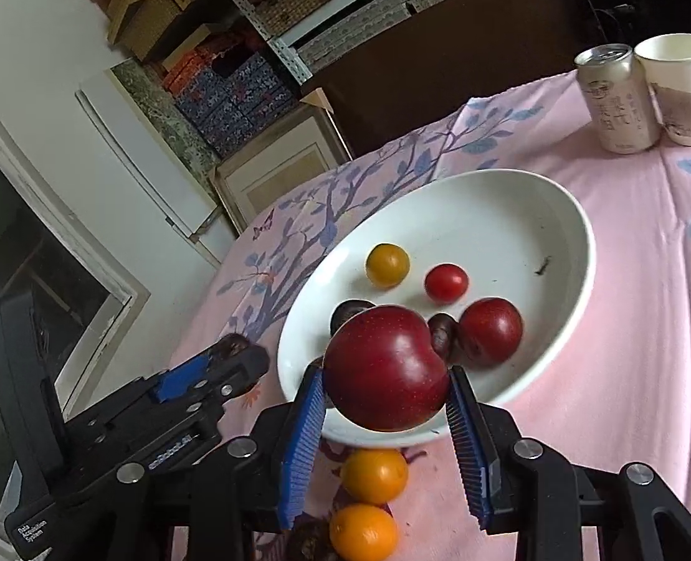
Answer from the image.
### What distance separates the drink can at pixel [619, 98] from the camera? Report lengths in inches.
About 8.8 in from the camera.

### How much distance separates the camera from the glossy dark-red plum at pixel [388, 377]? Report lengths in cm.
About 10.5 cm.

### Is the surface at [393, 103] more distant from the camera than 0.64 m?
Yes

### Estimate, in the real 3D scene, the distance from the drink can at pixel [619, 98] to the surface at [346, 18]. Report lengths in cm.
I get 103.7 cm.

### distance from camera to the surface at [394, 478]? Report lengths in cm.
Around 18.7 cm.

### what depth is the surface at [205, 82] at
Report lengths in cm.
The surface at [205, 82] sits about 134.5 cm away.

